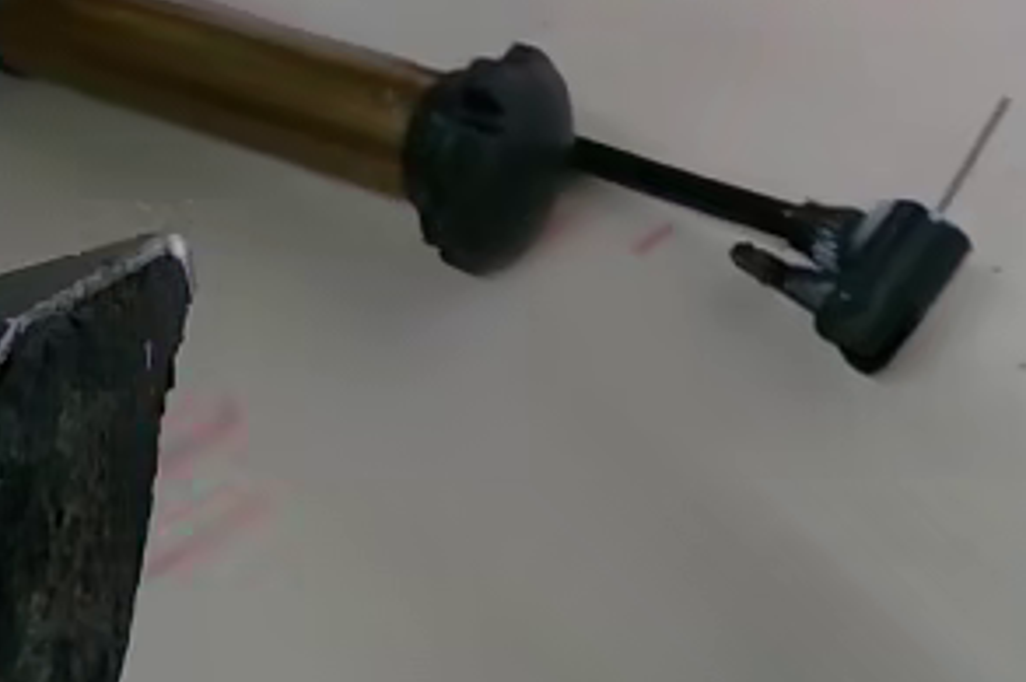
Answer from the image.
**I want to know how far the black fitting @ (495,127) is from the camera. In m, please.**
0.252m

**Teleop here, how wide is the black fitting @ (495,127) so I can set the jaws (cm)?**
3.3cm

